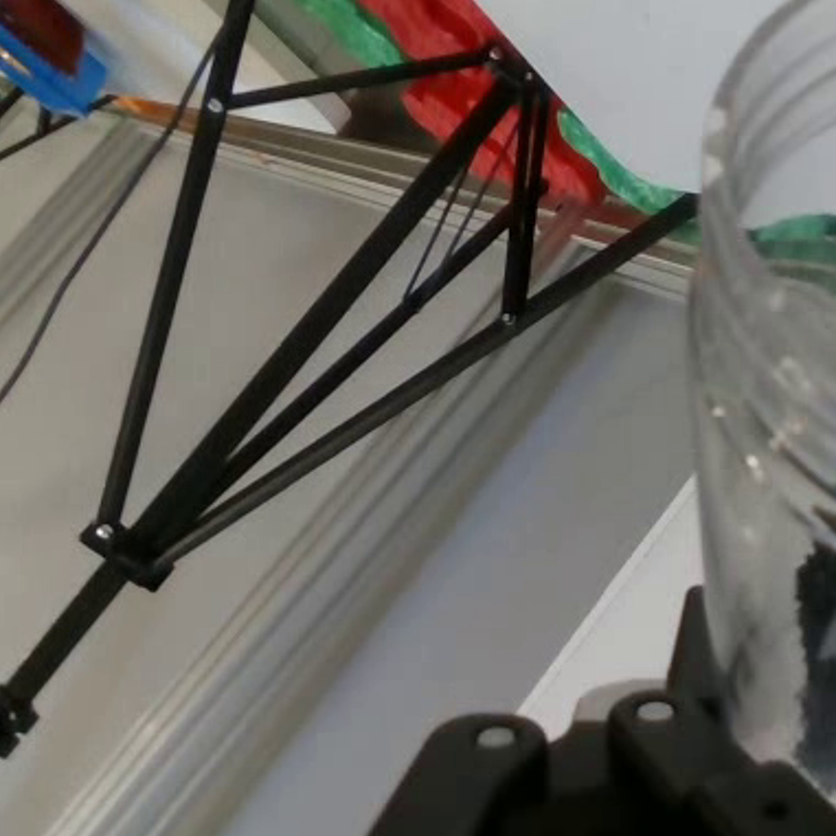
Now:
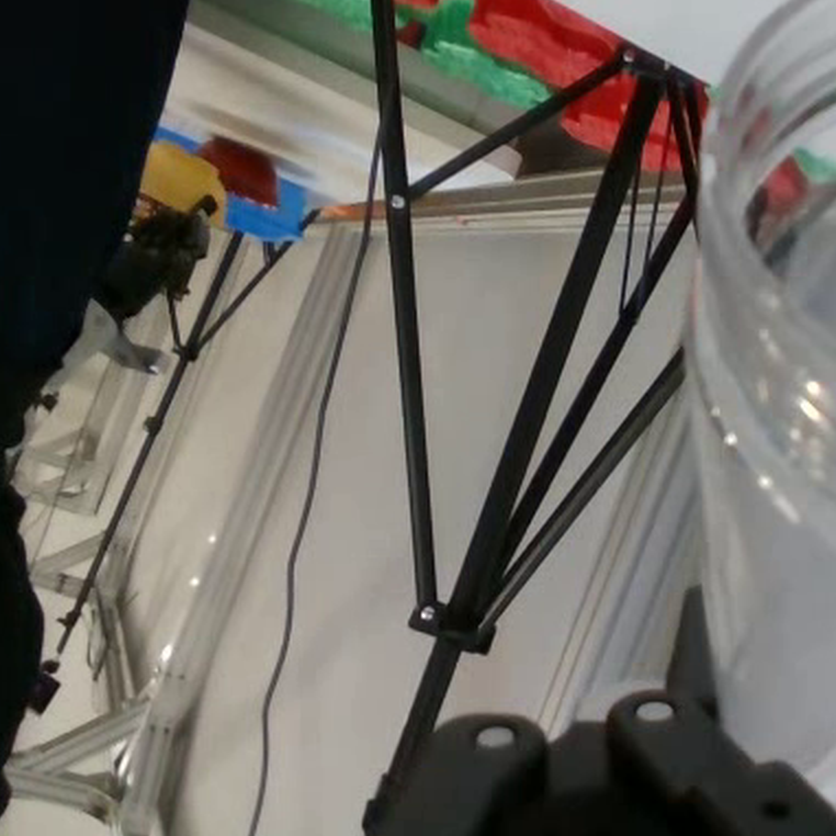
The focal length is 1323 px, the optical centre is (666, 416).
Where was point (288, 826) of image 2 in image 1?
out of view
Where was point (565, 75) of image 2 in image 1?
[424, 49]
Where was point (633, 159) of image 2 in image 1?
[463, 157]
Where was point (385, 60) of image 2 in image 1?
out of view
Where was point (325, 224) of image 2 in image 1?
[114, 115]
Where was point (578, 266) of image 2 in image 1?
[379, 235]
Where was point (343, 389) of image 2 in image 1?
[79, 287]
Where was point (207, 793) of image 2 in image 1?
out of view
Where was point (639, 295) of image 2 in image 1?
[429, 287]
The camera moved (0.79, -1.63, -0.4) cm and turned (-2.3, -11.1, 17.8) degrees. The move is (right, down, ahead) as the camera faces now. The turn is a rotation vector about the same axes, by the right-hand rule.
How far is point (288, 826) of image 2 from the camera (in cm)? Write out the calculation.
In image 1: out of view, so can't triangulate
Depth ≈ 173.6 cm
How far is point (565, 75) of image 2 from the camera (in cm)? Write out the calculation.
In image 1: (424, 49)
Lens distortion: small
Without the rotation = (424, 49) rotated by (2.3, 11.1, -17.8) degrees = (571, 53)
Shift in y = 53 - 75 = -22 px
Pixels from centre = 53 - 416 = -363 px
Depth = (focal length * move down - pixels from centre * move ahead) / shift = (1323 * (-1.63) - (-363) * (-0.4)) / (-22) = (-2156.49 - 145.2) / (-22) = -2301.69 / (-22) = 104.6 cm
